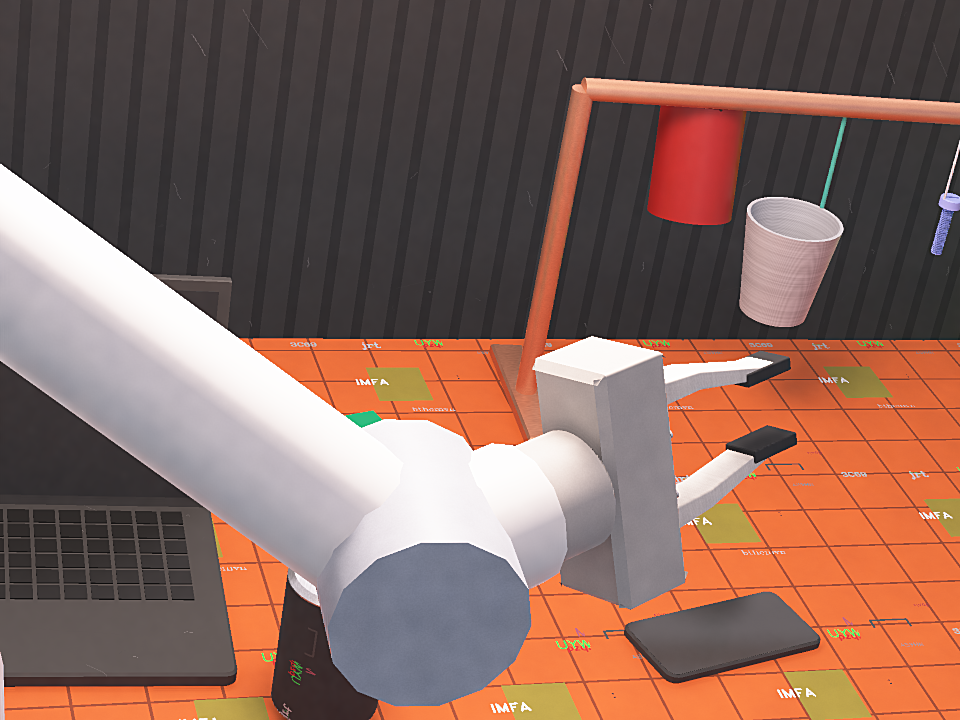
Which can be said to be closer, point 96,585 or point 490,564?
point 490,564

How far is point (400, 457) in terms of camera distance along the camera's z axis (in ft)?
3.581

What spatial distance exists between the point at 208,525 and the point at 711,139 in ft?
1.725

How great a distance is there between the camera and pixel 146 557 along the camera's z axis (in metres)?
1.635

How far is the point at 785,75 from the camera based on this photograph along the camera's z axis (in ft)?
7.681

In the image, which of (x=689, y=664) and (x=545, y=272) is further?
(x=545, y=272)

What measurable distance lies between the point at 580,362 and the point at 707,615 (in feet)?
1.916

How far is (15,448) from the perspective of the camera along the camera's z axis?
1.650m

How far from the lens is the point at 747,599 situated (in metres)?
1.718

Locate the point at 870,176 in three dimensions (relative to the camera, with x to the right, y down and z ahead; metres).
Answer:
(0.427, -0.201, 2.436)

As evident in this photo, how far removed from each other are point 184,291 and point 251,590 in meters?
0.226

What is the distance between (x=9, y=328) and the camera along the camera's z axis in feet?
3.406

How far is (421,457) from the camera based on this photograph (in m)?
1.094

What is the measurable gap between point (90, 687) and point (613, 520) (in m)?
0.520

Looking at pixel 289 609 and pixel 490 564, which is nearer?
pixel 490 564

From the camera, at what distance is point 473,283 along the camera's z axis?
7.784ft

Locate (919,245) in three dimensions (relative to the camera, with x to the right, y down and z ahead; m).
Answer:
(0.494, -0.129, 2.502)
